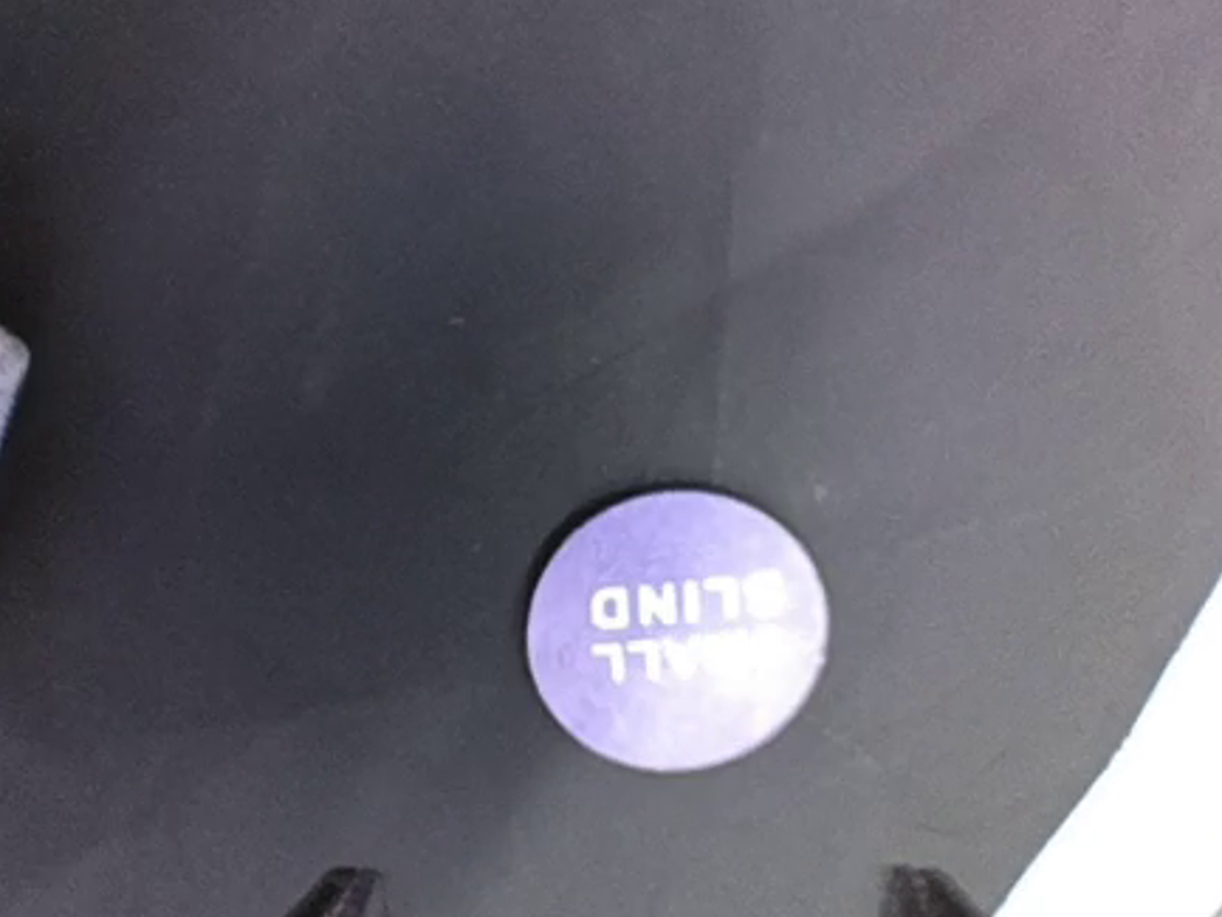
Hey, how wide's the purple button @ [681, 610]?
5 centimeters

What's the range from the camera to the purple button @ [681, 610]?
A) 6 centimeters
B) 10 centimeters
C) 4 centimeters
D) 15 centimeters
D

